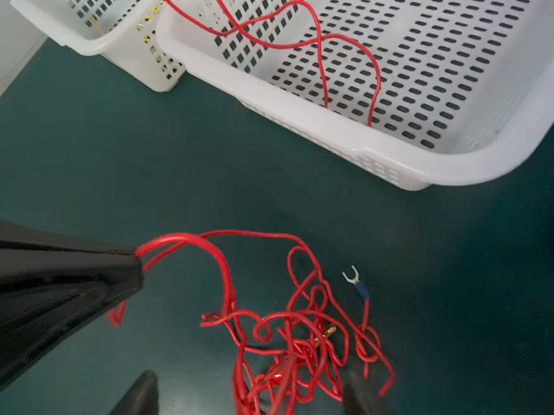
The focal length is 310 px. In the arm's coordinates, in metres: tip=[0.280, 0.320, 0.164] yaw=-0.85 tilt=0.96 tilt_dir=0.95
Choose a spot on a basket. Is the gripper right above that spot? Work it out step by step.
Basket: at (485, 24)
Where the gripper would land: (308, 380)
Gap right in the picture ≈ 0.182 m
Gap up in the picture ≈ 0.261 m
Picture right, in the arm's axes = (cos(yaw), sin(yaw)) = (cos(-0.85), sin(-0.85)) = (0.660, -0.751)
Picture up, in the arm's axes = (-sin(yaw), cos(yaw)) = (0.751, 0.660)
Move = gap right * picture right + gap up * picture up = 0.182 * (0.660, -0.751) + 0.261 * (0.751, 0.660) = (0.316, 0.036) m
New position = tip + move = (0.280, 0.320) + (0.316, 0.036) = (0.596, 0.356) m
Length of the move = sqrt(0.316^2 + 0.036^2) = 0.318 m
Lined up (within 0.02 m)? 0.318 >= 0.02, so no
